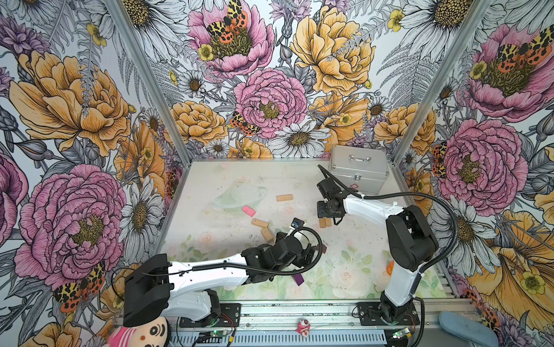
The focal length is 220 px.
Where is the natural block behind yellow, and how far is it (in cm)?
(282, 197), 105.9 cm
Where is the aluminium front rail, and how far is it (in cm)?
(365, 320), 74.1 cm
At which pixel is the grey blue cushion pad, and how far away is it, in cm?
(461, 326), 71.0 cm
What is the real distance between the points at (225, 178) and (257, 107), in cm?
40.5
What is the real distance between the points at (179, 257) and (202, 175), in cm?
44.0
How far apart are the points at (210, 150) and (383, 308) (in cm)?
106.7
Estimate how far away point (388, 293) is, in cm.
65.8
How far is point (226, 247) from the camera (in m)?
0.916
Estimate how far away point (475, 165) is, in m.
0.769
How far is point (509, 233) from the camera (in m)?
0.656
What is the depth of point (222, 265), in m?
0.512
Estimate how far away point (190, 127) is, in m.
1.114
